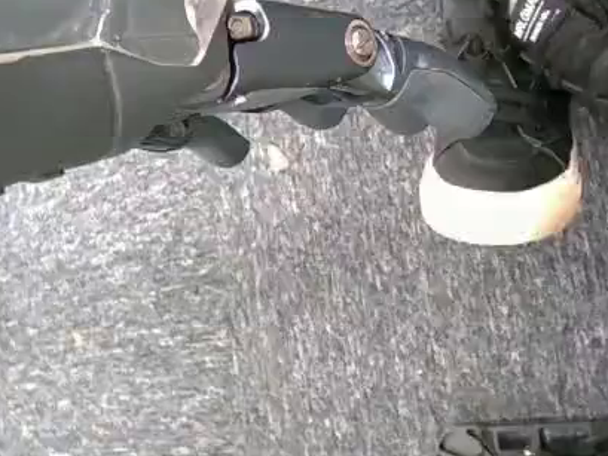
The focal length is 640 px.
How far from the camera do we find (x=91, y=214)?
98.0cm

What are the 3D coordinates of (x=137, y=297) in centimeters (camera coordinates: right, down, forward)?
(-23.5, 10.0, 90.7)

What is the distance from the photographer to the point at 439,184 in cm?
40.8

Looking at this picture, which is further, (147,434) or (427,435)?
(147,434)

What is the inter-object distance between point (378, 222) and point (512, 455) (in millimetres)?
267

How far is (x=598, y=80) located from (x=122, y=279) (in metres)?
0.722

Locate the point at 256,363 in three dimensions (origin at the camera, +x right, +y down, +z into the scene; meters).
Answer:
(-0.057, 0.165, 0.767)

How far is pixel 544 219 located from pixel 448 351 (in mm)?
261

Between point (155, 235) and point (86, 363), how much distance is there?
0.246m

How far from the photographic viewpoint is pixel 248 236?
2.581 feet

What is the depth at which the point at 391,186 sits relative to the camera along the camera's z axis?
0.667m

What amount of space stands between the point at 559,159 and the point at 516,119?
0.038 meters

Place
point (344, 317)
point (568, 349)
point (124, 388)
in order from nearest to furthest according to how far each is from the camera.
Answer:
1. point (568, 349)
2. point (344, 317)
3. point (124, 388)

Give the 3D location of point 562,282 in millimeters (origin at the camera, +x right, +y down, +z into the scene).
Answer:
(228, 49, 550)

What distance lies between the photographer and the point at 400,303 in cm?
65.1

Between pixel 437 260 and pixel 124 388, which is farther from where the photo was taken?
pixel 124 388

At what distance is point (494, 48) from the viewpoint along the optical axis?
42.2cm

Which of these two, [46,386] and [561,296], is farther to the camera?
[46,386]

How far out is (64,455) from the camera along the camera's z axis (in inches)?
39.17

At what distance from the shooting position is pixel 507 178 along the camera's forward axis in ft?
1.278

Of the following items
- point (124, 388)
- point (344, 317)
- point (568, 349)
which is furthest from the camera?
point (124, 388)

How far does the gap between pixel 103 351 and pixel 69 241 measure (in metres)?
0.187

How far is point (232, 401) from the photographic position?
787mm
